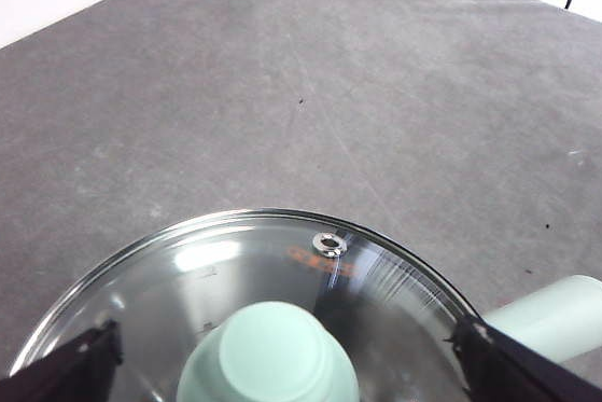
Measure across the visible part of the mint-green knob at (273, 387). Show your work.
Real size ~ 4.7 cm
Edge pixels: (179, 387), (357, 387)
Apparent size = 357 - 179 = 178 px
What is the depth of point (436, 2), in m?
0.615
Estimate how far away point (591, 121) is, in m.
0.479
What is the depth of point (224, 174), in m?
0.410
